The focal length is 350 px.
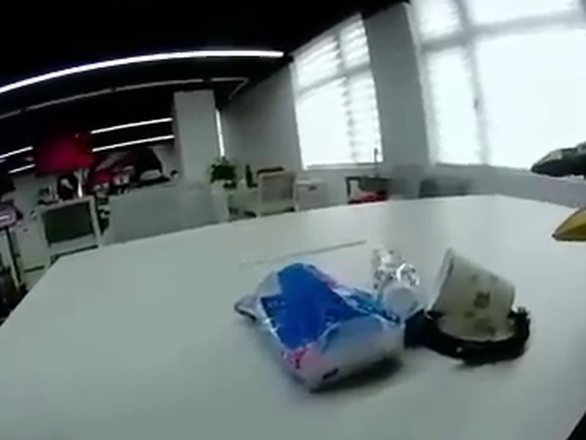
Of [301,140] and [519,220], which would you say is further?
[301,140]

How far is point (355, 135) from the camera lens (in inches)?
157.65

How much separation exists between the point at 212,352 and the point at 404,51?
11.313 feet

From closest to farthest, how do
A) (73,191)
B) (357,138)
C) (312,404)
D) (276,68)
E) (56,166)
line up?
(312,404)
(73,191)
(56,166)
(357,138)
(276,68)

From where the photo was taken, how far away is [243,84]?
6.339 m

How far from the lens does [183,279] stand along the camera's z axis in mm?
591

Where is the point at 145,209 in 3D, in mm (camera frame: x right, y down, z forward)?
(-590, -58, 1321)

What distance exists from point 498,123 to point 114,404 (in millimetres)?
2911

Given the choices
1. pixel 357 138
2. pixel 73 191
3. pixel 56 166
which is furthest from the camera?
pixel 357 138

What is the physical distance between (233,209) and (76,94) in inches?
131.87

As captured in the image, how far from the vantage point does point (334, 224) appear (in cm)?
101.7

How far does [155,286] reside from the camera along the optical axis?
562mm

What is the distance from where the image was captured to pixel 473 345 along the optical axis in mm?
273

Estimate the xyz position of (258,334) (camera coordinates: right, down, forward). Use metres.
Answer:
(-0.037, 0.123, 0.362)

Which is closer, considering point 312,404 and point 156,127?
point 312,404

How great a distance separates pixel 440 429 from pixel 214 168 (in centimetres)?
395.5

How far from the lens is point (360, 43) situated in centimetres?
359.0

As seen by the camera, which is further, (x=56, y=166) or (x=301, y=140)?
(x=301, y=140)

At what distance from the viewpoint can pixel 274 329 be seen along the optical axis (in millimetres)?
305

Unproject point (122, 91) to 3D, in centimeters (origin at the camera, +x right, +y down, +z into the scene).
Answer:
(-261.5, -219.2, 486.0)

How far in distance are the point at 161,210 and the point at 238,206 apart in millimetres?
2234

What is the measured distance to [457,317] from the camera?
30.5 cm

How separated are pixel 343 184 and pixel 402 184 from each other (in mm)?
1020
